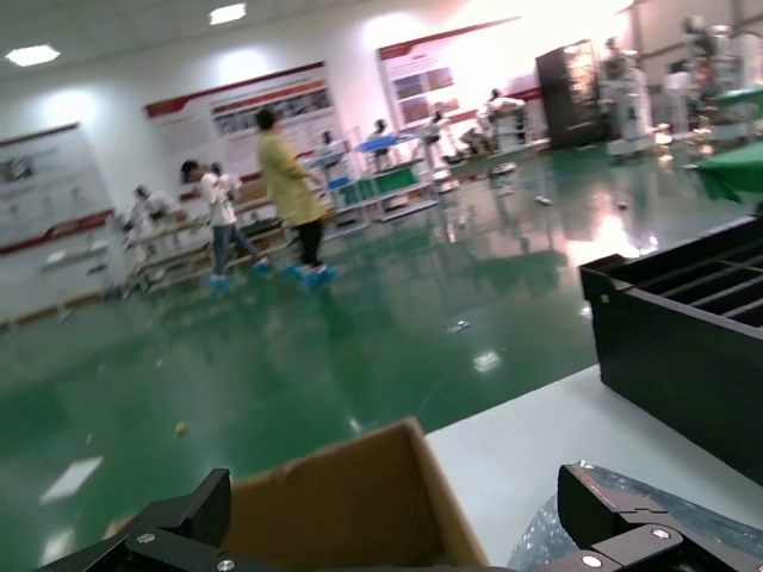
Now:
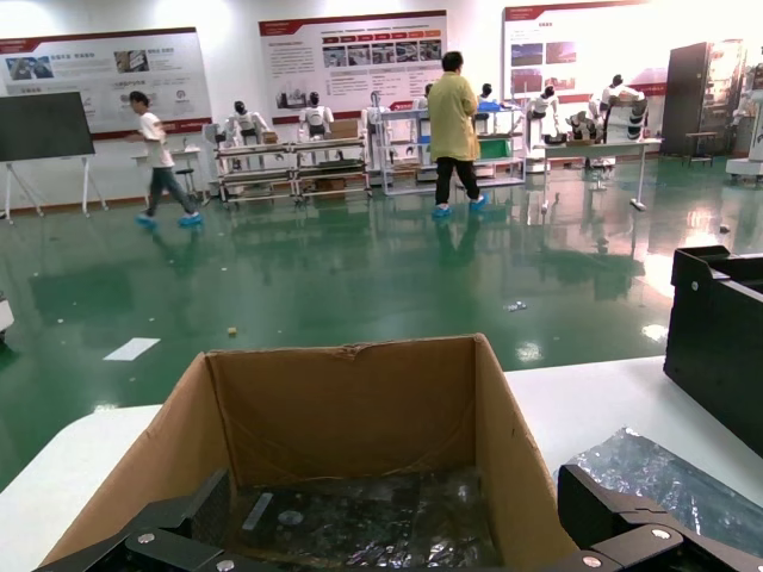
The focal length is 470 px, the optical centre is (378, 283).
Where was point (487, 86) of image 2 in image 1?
[380, 122]
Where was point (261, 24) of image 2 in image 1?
[147, 107]
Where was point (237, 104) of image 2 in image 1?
[139, 189]
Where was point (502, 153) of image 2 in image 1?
[410, 180]
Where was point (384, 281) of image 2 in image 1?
[327, 333]
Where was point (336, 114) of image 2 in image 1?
[243, 178]
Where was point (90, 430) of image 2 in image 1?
out of view
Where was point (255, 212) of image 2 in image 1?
[182, 293]
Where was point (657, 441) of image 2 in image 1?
[612, 466]
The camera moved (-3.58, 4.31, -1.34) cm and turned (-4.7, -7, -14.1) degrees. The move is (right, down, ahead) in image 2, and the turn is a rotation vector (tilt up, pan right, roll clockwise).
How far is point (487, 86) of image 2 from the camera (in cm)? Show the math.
Same point in image 1: (380, 122)
Lens distortion: small
Corrected for the turn = (380, 122) rotated by (4.7, 7, 14.1) degrees = (484, 88)
Shift in x = 484 − 487 = -3 px, too small to triangulate
Estimated depth ≈ 620.9 cm
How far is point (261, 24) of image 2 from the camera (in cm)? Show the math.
Same point in image 1: (147, 107)
Lens distortion: small
Corrected for the turn = (147, 107) rotated by (4.7, 7, 14.1) degrees = (260, 27)
Shift in y = 27 − 24 = 3 px, too small to triangulate
Estimated depth ≈ 627.4 cm
